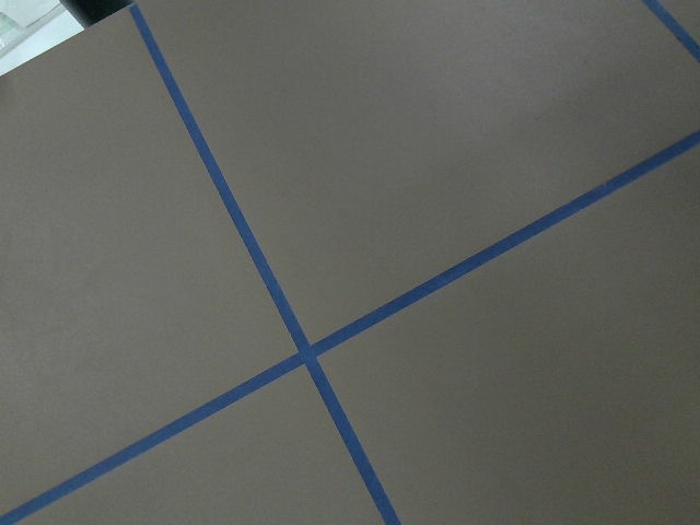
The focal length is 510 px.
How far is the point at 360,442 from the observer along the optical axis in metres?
0.374

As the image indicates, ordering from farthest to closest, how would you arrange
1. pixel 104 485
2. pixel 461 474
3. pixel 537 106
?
1. pixel 537 106
2. pixel 104 485
3. pixel 461 474

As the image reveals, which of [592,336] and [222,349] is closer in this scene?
[592,336]

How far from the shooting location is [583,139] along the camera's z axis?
16.12 inches

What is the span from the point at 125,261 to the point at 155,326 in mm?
64

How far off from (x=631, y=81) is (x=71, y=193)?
0.491 metres

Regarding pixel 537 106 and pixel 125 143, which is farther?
pixel 125 143

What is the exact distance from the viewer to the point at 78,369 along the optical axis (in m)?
0.414

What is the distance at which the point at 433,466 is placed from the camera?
0.363 m

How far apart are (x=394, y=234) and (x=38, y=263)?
0.309 meters

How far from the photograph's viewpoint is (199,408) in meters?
0.395

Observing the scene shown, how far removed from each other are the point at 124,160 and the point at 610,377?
1.435ft

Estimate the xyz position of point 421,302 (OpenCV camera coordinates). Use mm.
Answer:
(55, 29, 393)

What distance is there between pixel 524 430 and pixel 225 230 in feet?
0.919

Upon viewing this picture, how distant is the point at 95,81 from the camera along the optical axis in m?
0.484

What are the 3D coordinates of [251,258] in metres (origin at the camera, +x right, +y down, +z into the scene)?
(-0.082, -0.006, 0.420)

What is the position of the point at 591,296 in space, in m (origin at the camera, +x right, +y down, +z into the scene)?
(0.179, 0.023, 0.377)

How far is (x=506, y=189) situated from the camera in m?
0.407

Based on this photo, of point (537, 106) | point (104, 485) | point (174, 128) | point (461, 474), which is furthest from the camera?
point (174, 128)

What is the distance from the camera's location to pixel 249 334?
404 millimetres

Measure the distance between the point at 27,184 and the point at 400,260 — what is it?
13.69 inches

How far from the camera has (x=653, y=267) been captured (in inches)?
14.86
